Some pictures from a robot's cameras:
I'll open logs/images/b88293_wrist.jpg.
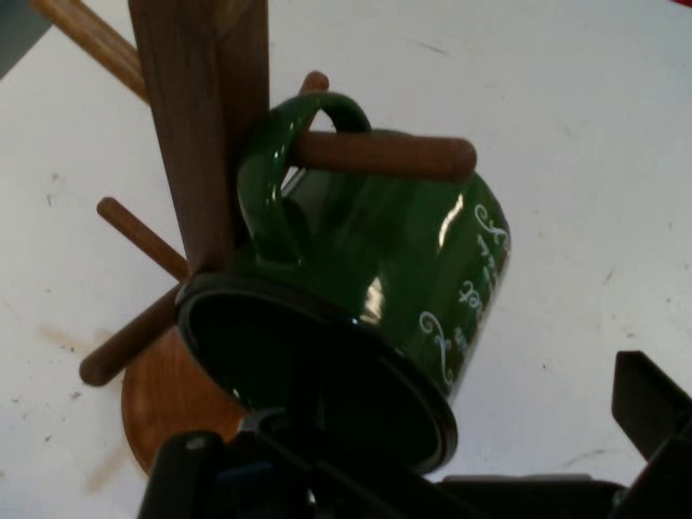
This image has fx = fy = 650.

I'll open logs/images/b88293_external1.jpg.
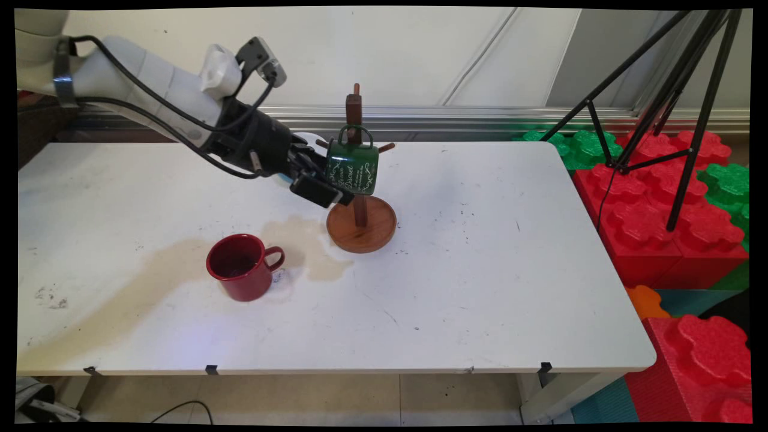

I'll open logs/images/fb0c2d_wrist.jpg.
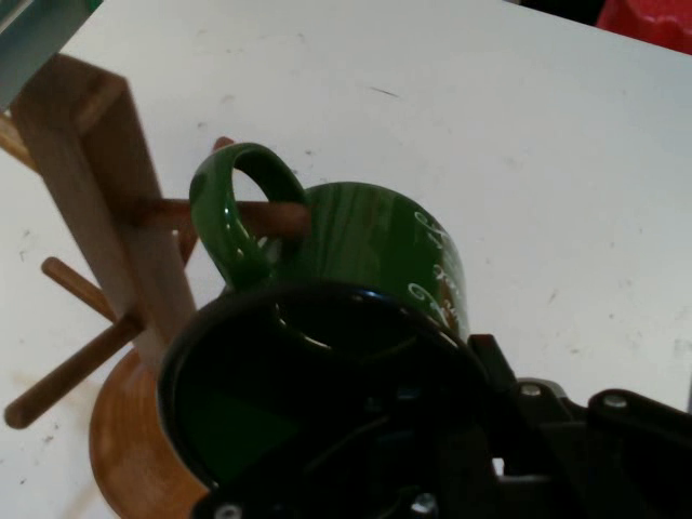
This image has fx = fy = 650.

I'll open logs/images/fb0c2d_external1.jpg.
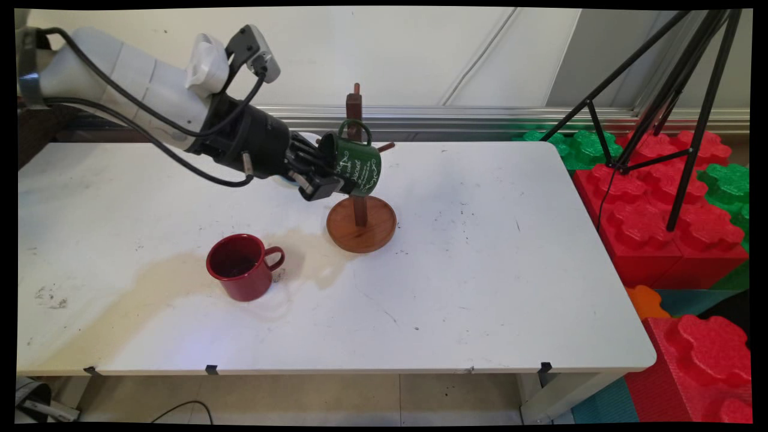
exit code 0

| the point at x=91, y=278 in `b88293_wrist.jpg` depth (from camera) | 0.45m |
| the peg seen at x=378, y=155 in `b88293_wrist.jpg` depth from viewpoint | 0.15m |
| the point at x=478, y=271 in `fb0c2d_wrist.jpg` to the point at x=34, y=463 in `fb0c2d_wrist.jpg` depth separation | 0.08m |
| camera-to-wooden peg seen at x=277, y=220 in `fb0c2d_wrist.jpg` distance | 0.17m |
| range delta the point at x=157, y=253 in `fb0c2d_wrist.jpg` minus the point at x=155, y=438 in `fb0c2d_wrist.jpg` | -0.20m |
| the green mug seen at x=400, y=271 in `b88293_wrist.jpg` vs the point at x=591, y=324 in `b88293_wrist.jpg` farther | The point at x=591, y=324 in `b88293_wrist.jpg` |
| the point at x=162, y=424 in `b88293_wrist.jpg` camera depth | 0.39m |
